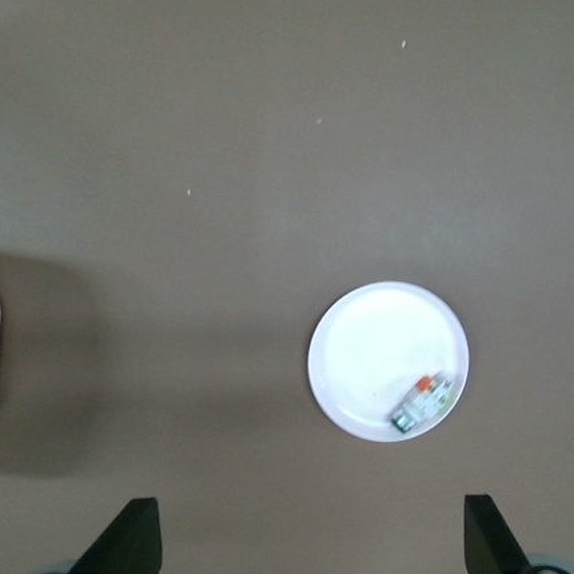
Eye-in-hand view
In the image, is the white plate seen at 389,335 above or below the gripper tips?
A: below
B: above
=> B: above
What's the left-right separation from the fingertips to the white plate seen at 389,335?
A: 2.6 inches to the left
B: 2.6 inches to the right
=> B: 2.6 inches to the right
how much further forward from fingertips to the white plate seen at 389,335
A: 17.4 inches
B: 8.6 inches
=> A: 17.4 inches
